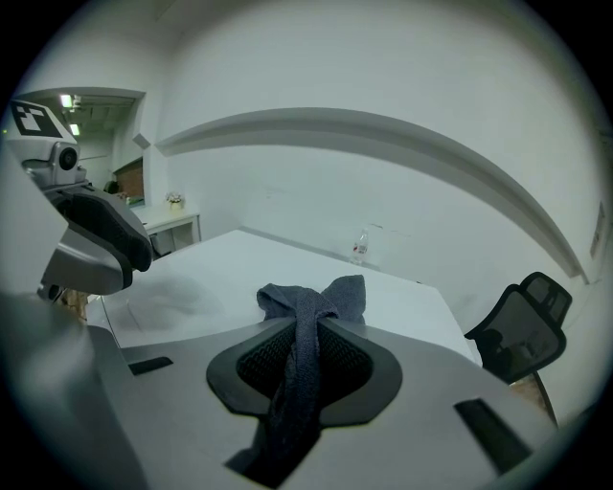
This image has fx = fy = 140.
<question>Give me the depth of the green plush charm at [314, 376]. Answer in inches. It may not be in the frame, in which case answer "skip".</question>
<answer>skip</answer>
